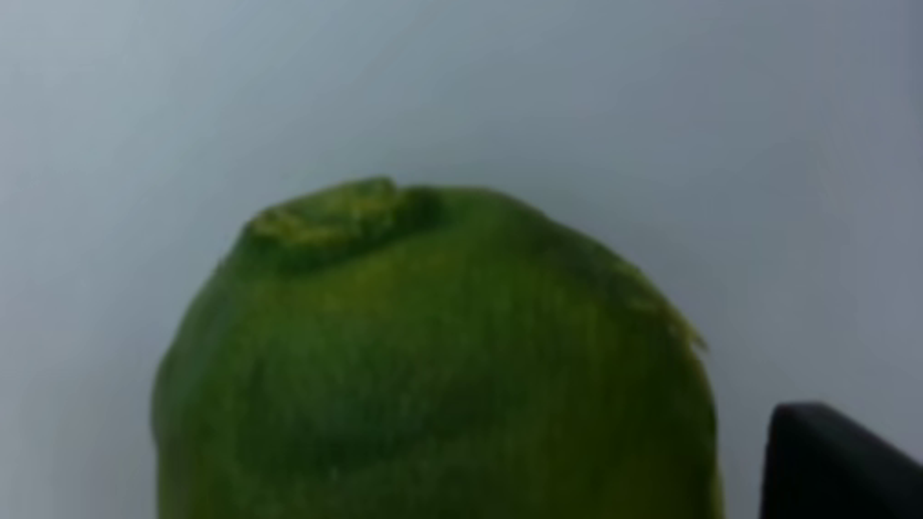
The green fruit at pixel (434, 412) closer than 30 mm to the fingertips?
yes
